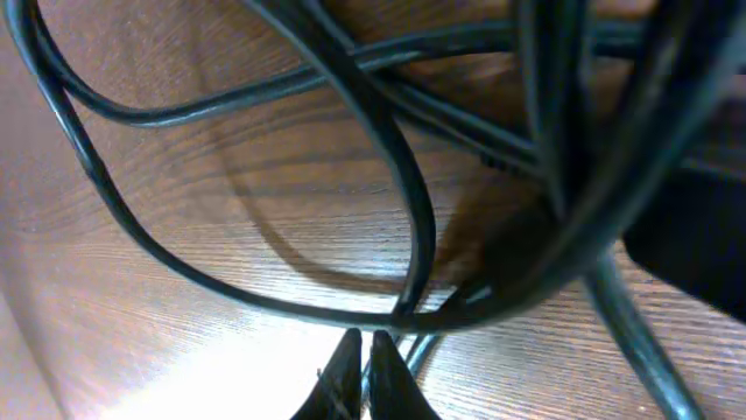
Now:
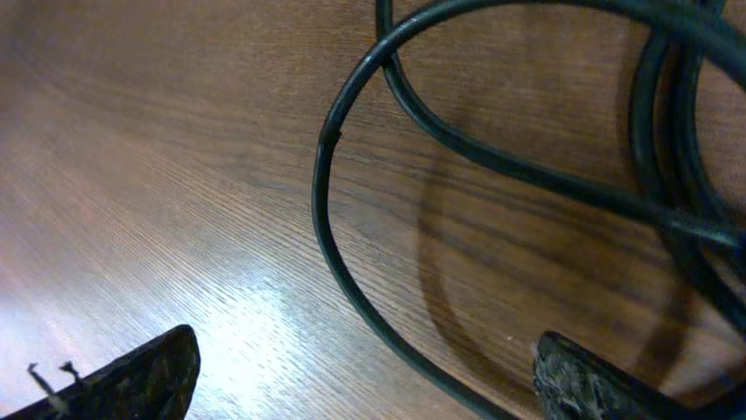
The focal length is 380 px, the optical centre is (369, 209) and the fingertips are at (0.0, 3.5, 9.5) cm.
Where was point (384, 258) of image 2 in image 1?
[232, 232]
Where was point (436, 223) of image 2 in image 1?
[240, 181]
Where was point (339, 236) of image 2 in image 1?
[200, 233]
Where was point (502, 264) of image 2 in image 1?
[286, 187]
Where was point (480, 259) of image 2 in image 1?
[274, 193]
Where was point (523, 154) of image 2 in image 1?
[244, 82]
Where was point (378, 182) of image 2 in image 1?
[193, 174]
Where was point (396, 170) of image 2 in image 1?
[195, 156]
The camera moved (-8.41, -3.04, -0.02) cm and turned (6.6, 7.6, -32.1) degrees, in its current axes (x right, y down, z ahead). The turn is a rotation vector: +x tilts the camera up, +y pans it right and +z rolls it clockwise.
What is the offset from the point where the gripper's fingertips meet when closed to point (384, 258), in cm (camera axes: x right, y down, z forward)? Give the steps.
Same point in image 1: (232, 232)
Lens distortion: small
Without the rotation = (232, 232) rotated by (-6.6, -7.6, 32.1) degrees = (171, 181)
Disparity in x = 171 - 384 = -213 px
Pixels from centre = 171 - 369 = -198 px
Depth = (focal length * move right - pixels from centre * move ahead) / disparity = (380 * (-8.41) - (-198) * (-0.02)) / (-213) = (-3195.8 - 3.96) / (-213) = -3199.76 / (-213) = 15.0 cm
Right of the camera = (x - centre x) * depth / focal length = (384 - 369) * 15.0 / 380 = 0.6 cm
Down from the camera = (y - centre y) * depth / focal length = (258 - 209) * 15.0 / 380 = 1.9 cm
From the fingertips = (right, down, depth) - fingertips = (0.6, 1.9, 15.0) - (0.0, 3.5, 9.5) = (0.6, -1.6, 5.5) cm
Would closing now pinch that exact spot? no
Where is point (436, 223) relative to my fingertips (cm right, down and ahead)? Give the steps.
Same point in image 1: (240, 181)
Lens distortion: small
Without the rotation = (240, 181) rotated by (-6.6, -7.6, 32.1) degrees = (210, 141)
Disparity in x = 210 - 436 = -226 px
Pixels from centre = 210 - 369 = -159 px
Depth = (focal length * move right - pixels from centre * move ahead) / disparity = (380 * (-8.41) - (-159) * (-0.02)) / (-226) = (-3195.8 - 3.18) / (-226) = -3198.98 / (-226) = 14.2 cm
Right of the camera = (x - centre x) * depth / focal length = (436 - 369) * 14.2 / 380 = 2.5 cm
Down from the camera = (y - centre y) * depth / focal length = (223 - 209) * 14.2 / 380 = 0.5 cm
From the fingertips = (right, down, depth) - fingertips = (2.5, 0.5, 14.2) - (0.0, 3.5, 9.5) = (2.5, -3.0, 4.7) cm
Would closing now pinch that exact spot? no
